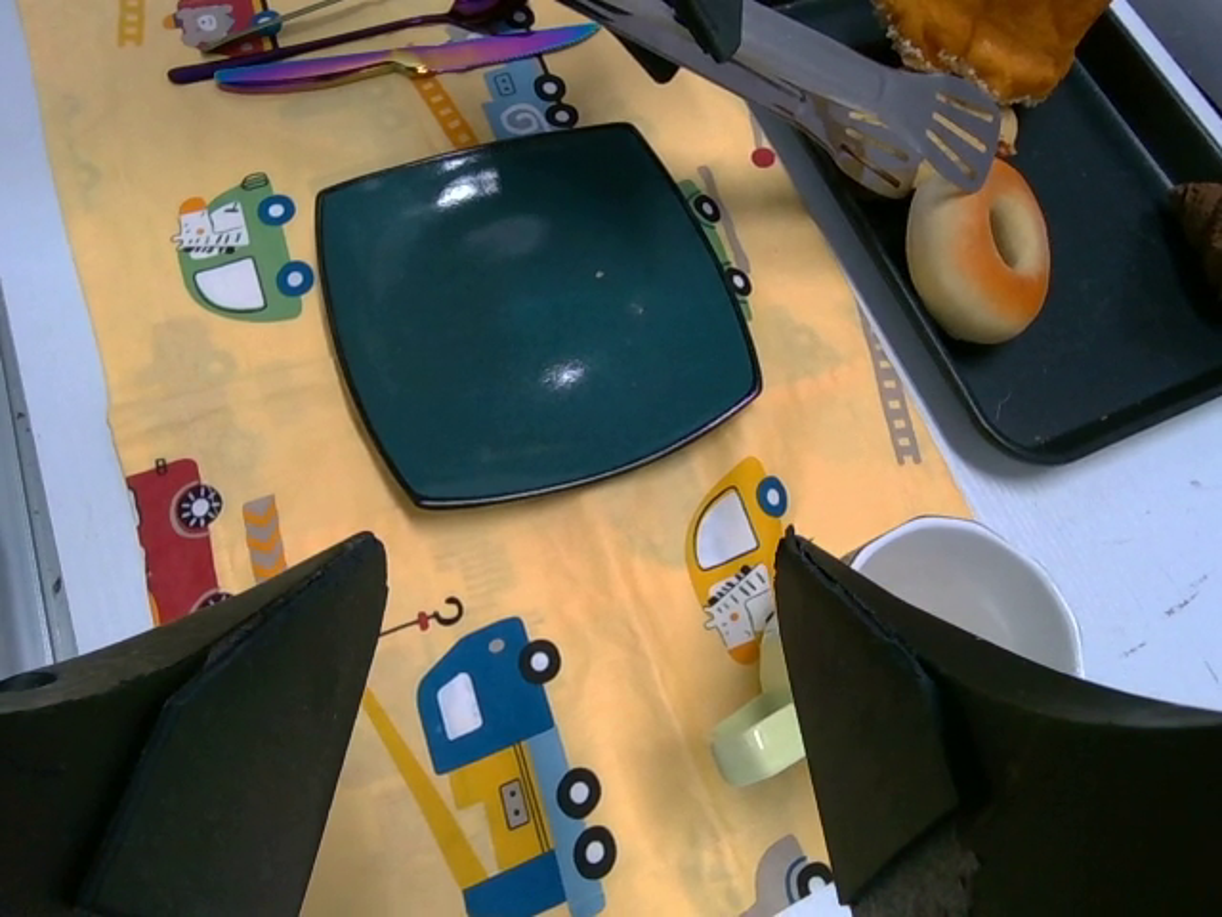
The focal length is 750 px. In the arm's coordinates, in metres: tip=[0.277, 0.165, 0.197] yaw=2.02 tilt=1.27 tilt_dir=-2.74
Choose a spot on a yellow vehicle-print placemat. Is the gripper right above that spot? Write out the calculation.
Yellow vehicle-print placemat: at (566, 654)
Going straight down, the gripper lands at: (540, 664)
Gap right in the image ≈ 0.011 m
Gap up in the image ≈ 0.005 m
Image right, in the arm's axes = (cos(yaw), sin(yaw)) = (cos(2.02), sin(2.02)) = (-0.434, 0.901)
Image up, in the arm's axes = (-sin(yaw), cos(yaw)) = (-0.901, -0.434)
Move = gap right × image right + gap up × image up = 0.011 × (-0.434, 0.901) + 0.005 × (-0.901, -0.434) = (-0.009, 0.008) m
Goal = tip + move = (0.277, 0.165) + (-0.009, 0.008) = (0.268, 0.173) m
Distance to move = √((-0.009)² + 0.008²) = 0.012 m
Lined up (within 0.02 m)? 0.012 < 0.02, so yes
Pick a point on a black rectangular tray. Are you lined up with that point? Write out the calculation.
Black rectangular tray: at (1117, 354)
Going straight down, the gripper lands at: (540, 664)
Gap right in the image ≈ 0.307 m
Gap up in the image ≈ 0.169 m
Image right, in the arm's axes = (cos(yaw), sin(yaw)) = (cos(2.02), sin(2.02)) = (-0.434, 0.901)
Image up, in the arm's axes = (-sin(yaw), cos(yaw)) = (-0.901, -0.434)
Move = gap right × image right + gap up × image up = 0.307 × (-0.434, 0.901) + 0.169 × (-0.901, -0.434) = (-0.286, 0.203) m
Goal = tip + move = (0.277, 0.165) + (-0.286, 0.203) = (-0.009, 0.368) m
Distance to move = √((-0.286)² + 0.203²) = 0.351 m
Lined up (within 0.02 m)? 0.351 ≥ 0.02, so no
